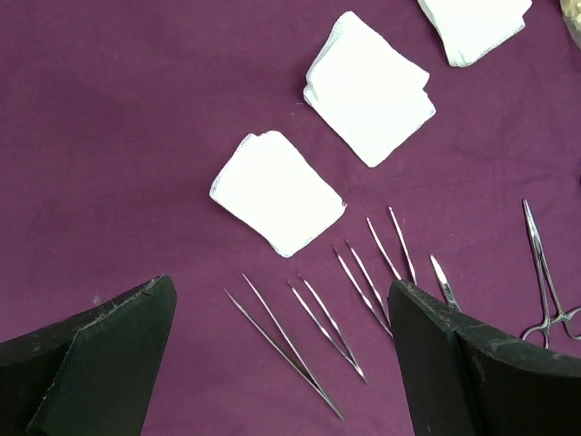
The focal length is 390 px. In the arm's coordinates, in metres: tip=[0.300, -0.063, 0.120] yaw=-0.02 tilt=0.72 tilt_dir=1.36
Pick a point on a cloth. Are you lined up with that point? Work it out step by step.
Cloth: at (268, 187)
Spot straight below the gripper: (258, 239)
Error right in the picture ≈ 0.005 m
Error up in the picture ≈ 0.033 m
Picture right, in the arm's axes = (cos(yaw), sin(yaw)) = (cos(-0.02), sin(-0.02)) = (1.000, -0.020)
Picture up, in the arm's axes = (-sin(yaw), cos(yaw)) = (0.020, 1.000)
Move = error right × picture right + error up × picture up = 0.005 × (1.000, -0.020) + 0.033 × (0.020, 1.000) = (0.006, 0.033) m
Goal = tip + move = (0.300, -0.063) + (0.006, 0.033) = (0.306, -0.030) m
Distance to move = √(0.006² + 0.033²) = 0.034 m
Lined up (within 0.02 m)? 0.034 ≥ 0.02, so no
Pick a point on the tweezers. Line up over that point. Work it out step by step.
Tweezers: at (295, 360)
Spot straight below the gripper: (258, 239)
Error right in the picture ≈ 0.025 m
Error up in the picture ≈ -0.087 m
Picture right, in the arm's axes = (cos(yaw), sin(yaw)) = (cos(-0.02), sin(-0.02)) = (1.000, -0.020)
Picture up, in the arm's axes = (-sin(yaw), cos(yaw)) = (0.020, 1.000)
Move = error right × picture right + error up × picture up = 0.025 × (1.000, -0.020) + (-0.087) × (0.020, 1.000) = (0.023, -0.087) m
Goal = tip + move = (0.300, -0.063) + (0.023, -0.087) = (0.323, -0.150) m
Distance to move = √(0.023² + (-0.087)²) = 0.090 m
Lined up to begin with (within 0.02 m)? 0.090 ≥ 0.02, so no
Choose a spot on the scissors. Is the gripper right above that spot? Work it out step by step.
Scissors: at (564, 317)
Spot straight below the gripper: (258, 239)
Error right in the picture ≈ 0.233 m
Error up in the picture ≈ -0.066 m
Picture right, in the arm's axes = (cos(yaw), sin(yaw)) = (cos(-0.02), sin(-0.02)) = (1.000, -0.020)
Picture up, in the arm's axes = (-sin(yaw), cos(yaw)) = (0.020, 1.000)
Move = error right × picture right + error up × picture up = 0.233 × (1.000, -0.020) + (-0.066) × (0.020, 1.000) = (0.232, -0.071) m
Goal = tip + move = (0.300, -0.063) + (0.232, -0.071) = (0.532, -0.134) m
Distance to move = √(0.232² + (-0.071)²) = 0.243 m
Lined up (within 0.02 m)? 0.243 ≥ 0.02, so no
